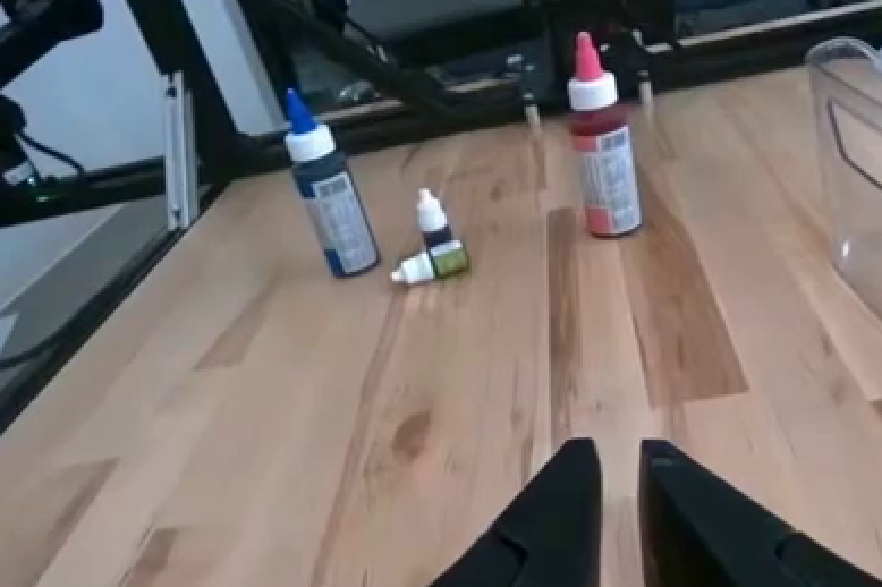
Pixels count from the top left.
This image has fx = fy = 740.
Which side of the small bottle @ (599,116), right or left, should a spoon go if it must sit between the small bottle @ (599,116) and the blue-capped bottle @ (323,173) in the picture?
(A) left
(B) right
A

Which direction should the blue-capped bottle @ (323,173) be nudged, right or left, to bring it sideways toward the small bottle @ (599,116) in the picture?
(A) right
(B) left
A

